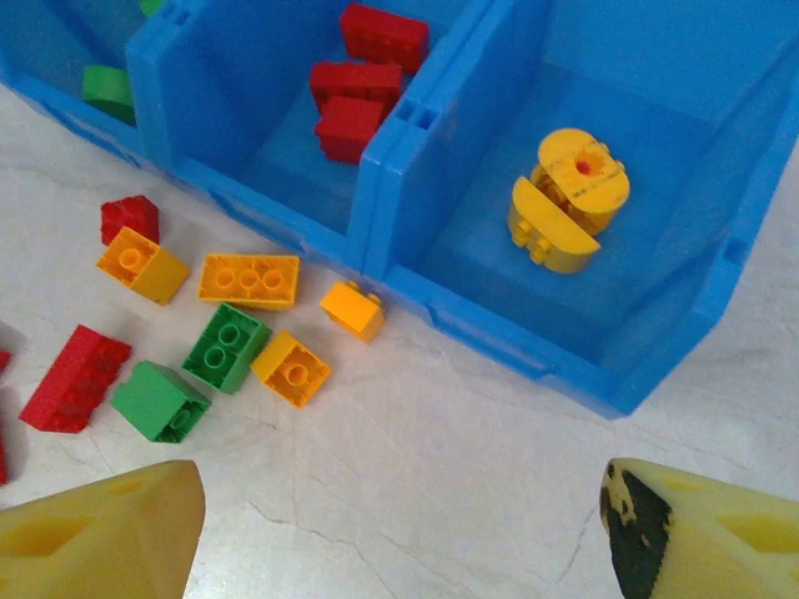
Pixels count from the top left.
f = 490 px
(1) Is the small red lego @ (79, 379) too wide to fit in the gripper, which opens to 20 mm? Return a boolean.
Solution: True
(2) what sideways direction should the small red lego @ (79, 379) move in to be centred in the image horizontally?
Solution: Right
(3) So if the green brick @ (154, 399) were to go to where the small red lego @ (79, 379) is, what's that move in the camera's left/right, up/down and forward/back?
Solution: 52 mm to the left, then 9 mm up, then 13 mm forward
